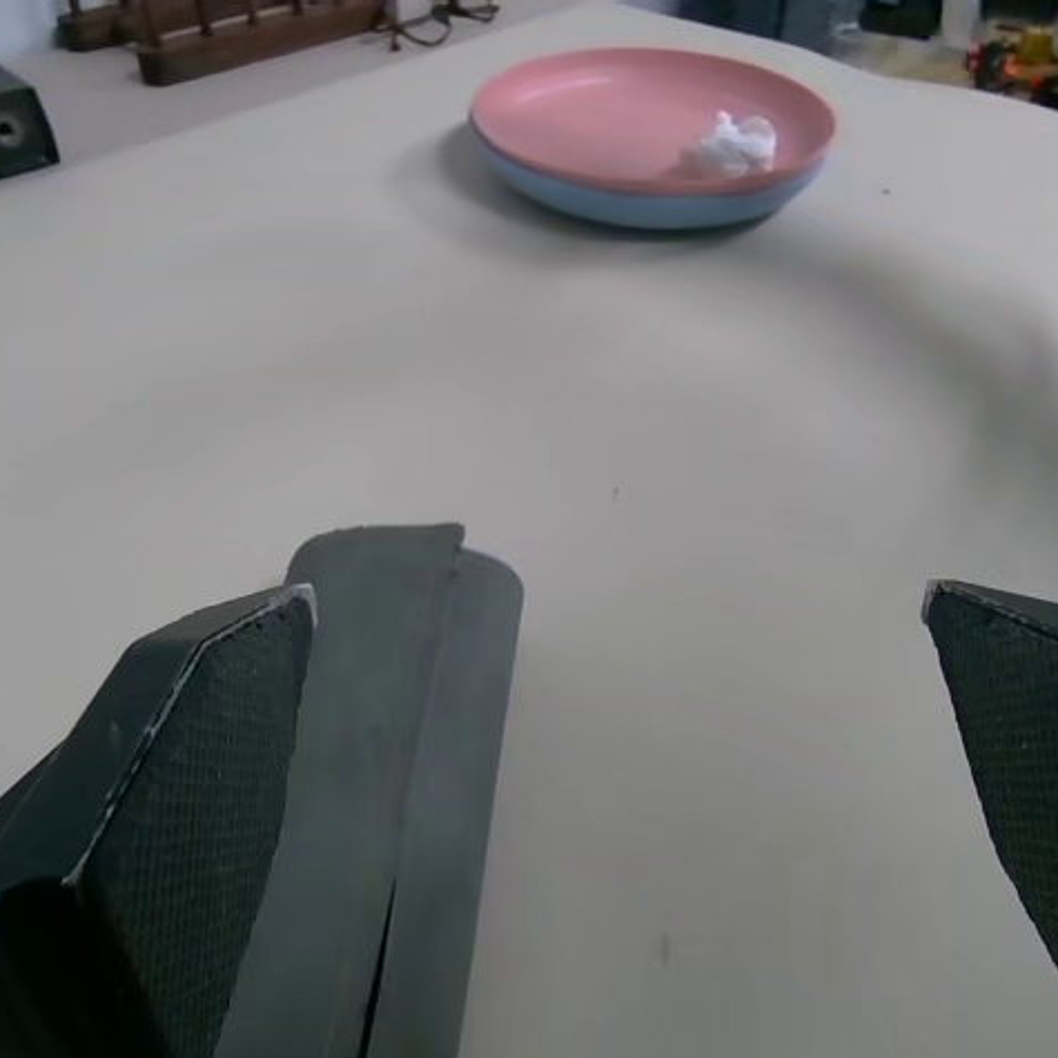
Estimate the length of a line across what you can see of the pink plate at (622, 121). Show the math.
Physical size ≈ 19.3 cm
Endpoints: (473, 121), (834, 121)
Size in pixels = 834 - 473 = 361 px
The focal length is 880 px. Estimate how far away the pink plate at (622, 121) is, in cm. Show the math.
Distance from the camera = focal length · physical size / size in pixels = 880 · 19.3 / 361 = 47.0 cm
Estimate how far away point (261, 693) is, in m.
0.085
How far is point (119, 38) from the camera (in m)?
0.622
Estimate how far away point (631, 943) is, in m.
0.189
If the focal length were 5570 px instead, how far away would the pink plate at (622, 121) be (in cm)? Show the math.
Distance from the camera = focal length · physical size / size in pixels = 5570 · 19.3 / 361 = 297.8 cm
